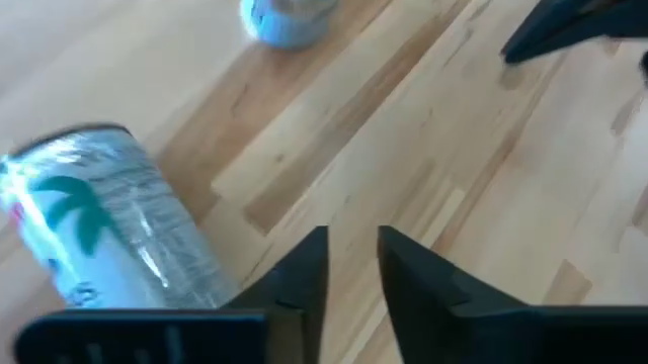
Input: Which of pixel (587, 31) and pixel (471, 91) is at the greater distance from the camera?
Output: Pixel (471, 91).
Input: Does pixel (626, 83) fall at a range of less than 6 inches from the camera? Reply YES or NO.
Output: NO.
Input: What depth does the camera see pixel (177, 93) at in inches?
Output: Roughly 7.5 inches.
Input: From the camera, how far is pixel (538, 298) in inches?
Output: Roughly 9.2 inches.
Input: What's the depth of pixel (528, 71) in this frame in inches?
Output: Roughly 10.4 inches.
